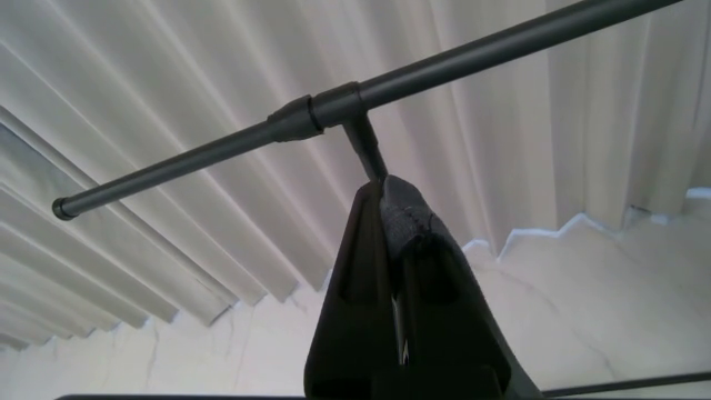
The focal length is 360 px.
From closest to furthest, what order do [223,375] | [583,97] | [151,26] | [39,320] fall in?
[151,26], [583,97], [223,375], [39,320]

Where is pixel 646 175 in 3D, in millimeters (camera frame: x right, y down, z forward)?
(935, -91, 1131)

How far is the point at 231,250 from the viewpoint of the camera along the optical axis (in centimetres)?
144.6

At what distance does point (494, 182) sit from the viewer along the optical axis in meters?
1.22

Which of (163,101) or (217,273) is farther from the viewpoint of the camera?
(217,273)

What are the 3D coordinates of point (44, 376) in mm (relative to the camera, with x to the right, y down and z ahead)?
(-1693, 951, 1968)

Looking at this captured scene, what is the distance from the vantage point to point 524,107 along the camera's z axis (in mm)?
1023

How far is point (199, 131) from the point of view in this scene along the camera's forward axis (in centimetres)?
109.5

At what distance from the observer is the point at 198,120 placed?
1075mm

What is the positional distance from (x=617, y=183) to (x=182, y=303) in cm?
177.6

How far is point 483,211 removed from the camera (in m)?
1.27

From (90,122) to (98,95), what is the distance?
10.2 centimetres

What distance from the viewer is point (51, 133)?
1055mm

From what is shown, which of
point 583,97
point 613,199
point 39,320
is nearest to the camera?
point 583,97

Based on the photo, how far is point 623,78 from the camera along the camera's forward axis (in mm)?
914

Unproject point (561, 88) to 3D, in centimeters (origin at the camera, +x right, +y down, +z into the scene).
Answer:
(56.9, -31.3, 96.9)

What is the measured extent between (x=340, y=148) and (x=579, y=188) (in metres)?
0.85

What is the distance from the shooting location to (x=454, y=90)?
0.96m

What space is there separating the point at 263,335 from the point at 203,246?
0.48 meters

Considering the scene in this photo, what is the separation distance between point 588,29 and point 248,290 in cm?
164.9

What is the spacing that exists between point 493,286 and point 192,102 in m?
1.20

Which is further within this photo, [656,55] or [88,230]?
[88,230]

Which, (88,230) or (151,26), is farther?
(88,230)
